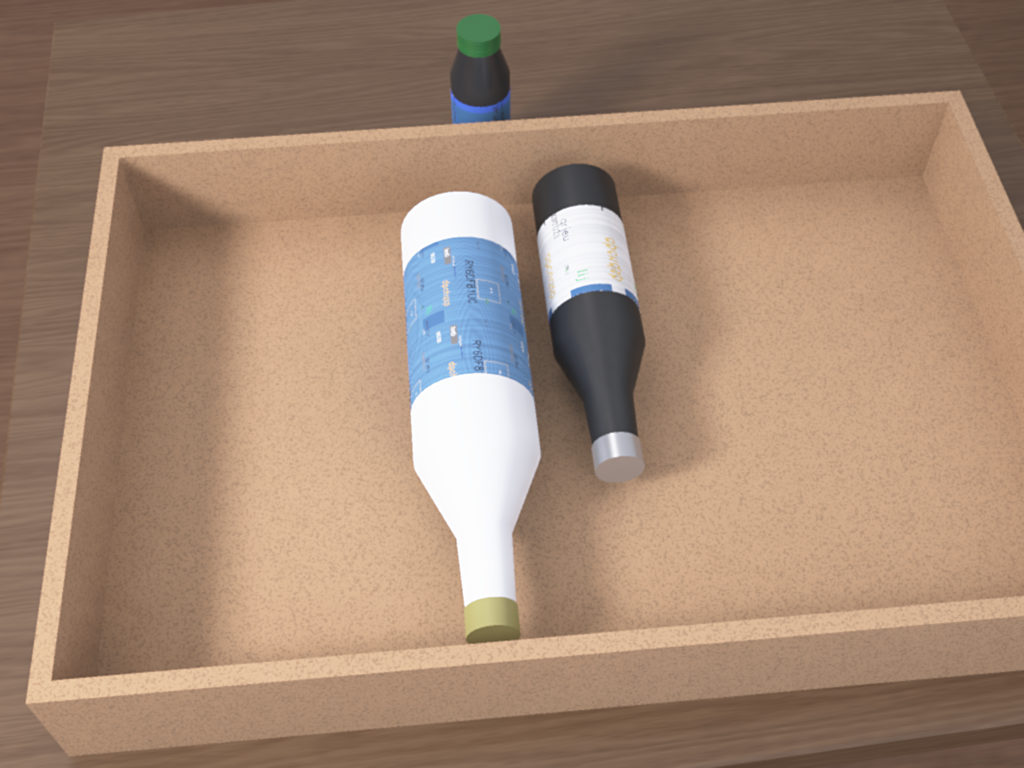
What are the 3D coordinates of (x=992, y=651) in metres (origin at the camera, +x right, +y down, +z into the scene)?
(0.263, 0.147, 0.691)

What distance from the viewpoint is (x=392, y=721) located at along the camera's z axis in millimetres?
693

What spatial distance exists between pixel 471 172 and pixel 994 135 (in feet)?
1.35

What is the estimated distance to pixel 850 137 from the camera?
90.7cm

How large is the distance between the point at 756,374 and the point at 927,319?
13.1 cm

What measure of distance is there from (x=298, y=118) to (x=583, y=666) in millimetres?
529

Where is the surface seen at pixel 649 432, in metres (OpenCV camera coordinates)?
(0.088, 0.031, 0.811)

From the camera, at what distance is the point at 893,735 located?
696 millimetres

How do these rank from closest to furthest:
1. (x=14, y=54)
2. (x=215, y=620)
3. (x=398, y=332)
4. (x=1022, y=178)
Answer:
(x=215, y=620) → (x=398, y=332) → (x=1022, y=178) → (x=14, y=54)

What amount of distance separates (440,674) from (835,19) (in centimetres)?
68.7

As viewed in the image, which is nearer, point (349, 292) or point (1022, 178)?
point (349, 292)

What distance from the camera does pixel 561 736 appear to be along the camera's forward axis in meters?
0.70

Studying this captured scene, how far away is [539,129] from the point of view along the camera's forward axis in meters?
0.87

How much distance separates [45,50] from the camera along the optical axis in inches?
78.81

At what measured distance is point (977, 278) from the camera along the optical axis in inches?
34.00

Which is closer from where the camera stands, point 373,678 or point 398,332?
point 373,678

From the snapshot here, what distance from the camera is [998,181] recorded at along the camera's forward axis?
0.84 meters
